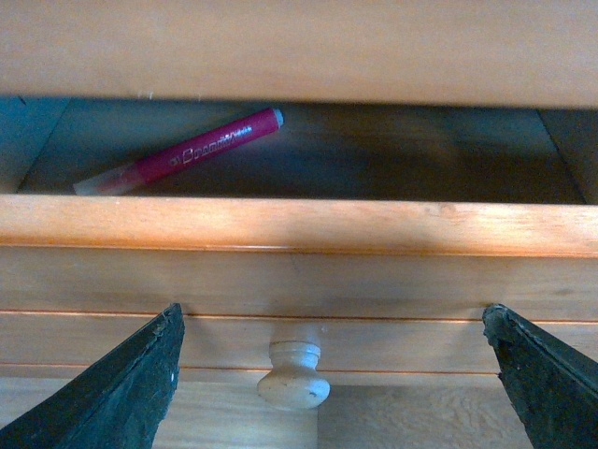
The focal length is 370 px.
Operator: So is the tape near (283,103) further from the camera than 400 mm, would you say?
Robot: I don't see the tape anywhere in the frame.
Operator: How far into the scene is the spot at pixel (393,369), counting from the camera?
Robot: Estimated at 125 mm.
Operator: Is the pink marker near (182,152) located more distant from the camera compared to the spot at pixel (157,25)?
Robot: yes
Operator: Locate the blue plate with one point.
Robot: This image doesn't seem to have a blue plate in it.
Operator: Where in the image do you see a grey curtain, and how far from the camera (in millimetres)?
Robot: I'd need a view that shows the grey curtain, and this one doesn't.
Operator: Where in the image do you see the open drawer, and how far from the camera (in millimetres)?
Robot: (299,225), 76 mm
